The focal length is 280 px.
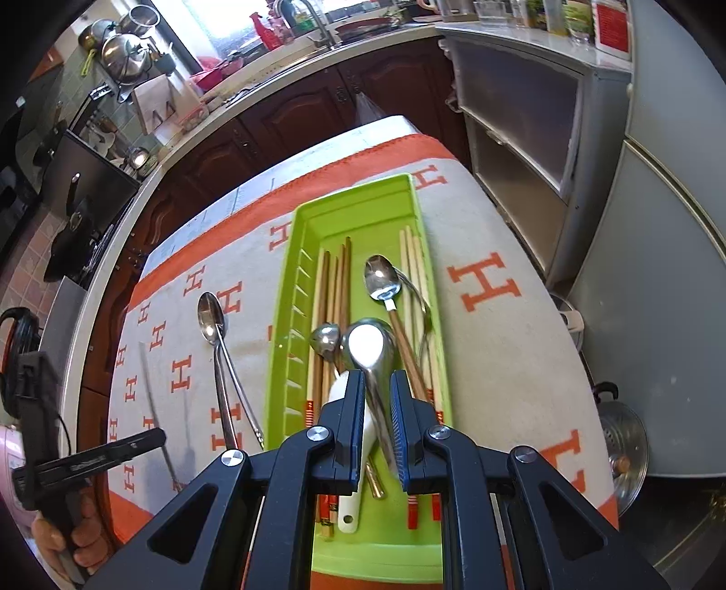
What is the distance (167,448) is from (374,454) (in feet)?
0.873

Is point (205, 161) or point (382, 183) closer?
point (382, 183)

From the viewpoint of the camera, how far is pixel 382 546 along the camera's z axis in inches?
5.42

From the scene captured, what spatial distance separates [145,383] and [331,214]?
365mm

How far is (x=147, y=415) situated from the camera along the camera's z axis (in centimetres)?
27.3

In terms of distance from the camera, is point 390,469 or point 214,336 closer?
point 390,469

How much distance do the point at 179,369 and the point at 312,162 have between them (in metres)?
0.364

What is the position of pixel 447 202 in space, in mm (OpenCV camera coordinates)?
(72, -109, 256)

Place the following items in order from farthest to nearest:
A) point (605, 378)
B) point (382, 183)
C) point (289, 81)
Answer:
point (289, 81) > point (605, 378) > point (382, 183)

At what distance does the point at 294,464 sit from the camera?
6.6 cm

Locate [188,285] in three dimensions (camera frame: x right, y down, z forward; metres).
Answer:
(-0.289, -0.042, 0.359)

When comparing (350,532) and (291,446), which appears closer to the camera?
(291,446)

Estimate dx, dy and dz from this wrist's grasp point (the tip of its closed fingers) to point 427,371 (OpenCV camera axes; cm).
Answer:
(3.4, 0.3, 5.5)

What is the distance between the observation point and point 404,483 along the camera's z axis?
0.069 metres

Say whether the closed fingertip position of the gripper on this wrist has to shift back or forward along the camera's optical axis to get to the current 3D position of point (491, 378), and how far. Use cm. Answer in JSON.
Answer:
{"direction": "forward", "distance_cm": 4.4}

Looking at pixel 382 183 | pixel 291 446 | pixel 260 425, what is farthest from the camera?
pixel 382 183

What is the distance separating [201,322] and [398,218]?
244 mm

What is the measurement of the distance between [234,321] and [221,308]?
0.123 ft

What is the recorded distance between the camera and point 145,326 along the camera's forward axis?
36.9cm

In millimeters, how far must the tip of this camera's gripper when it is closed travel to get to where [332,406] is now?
37

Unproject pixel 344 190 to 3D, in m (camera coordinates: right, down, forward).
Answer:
(-0.029, -0.114, 0.244)

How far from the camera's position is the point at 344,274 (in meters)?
0.250

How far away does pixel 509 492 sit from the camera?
61mm

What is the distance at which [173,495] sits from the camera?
0.671ft

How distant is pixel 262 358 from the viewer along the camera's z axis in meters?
0.245

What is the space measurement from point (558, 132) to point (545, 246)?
1.217 ft

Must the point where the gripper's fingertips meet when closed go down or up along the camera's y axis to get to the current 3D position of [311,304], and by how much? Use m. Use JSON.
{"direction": "up", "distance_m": 0.044}
